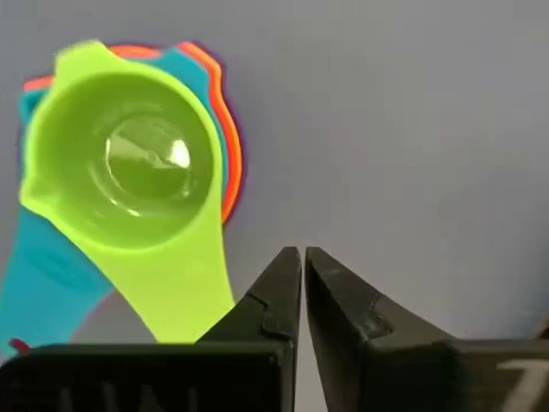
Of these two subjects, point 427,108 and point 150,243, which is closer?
point 150,243

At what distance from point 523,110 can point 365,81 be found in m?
0.084

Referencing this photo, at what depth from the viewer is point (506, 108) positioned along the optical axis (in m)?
0.192

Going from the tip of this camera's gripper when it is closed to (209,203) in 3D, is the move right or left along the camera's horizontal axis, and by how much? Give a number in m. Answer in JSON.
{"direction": "left", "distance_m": 0.034}

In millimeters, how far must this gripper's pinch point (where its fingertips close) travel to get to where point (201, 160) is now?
67

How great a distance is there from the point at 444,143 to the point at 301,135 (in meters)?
0.076

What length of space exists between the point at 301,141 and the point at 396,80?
0.057 meters

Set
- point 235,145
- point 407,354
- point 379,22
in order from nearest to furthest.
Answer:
point 407,354 → point 235,145 → point 379,22

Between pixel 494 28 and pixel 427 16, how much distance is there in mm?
35

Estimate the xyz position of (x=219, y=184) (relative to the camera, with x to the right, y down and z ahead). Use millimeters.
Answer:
(-20, -8, 137)

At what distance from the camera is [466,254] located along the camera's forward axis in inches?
8.13

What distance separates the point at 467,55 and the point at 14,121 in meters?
0.237

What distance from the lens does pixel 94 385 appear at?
0.035 m

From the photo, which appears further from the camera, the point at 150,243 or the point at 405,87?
the point at 405,87

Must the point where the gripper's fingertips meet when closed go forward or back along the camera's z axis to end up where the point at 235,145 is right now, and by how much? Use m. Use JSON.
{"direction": "forward", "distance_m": 0.033}

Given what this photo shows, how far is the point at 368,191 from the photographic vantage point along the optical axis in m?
0.200

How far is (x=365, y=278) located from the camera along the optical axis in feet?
0.687

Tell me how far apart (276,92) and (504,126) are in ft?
0.398

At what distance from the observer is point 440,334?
0.062m

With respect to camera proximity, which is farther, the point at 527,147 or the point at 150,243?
the point at 527,147

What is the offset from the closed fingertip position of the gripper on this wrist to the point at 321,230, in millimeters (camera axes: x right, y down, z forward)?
(15, -5, 95)

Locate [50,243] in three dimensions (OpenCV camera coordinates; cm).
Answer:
(-8.8, 1.4, 14.5)

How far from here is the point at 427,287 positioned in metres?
0.210

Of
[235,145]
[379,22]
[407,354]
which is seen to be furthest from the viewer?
[379,22]

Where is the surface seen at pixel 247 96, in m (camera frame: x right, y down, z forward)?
(-0.014, -0.056, 0.192)

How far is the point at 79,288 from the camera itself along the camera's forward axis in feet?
0.493

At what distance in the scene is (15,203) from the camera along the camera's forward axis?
201mm
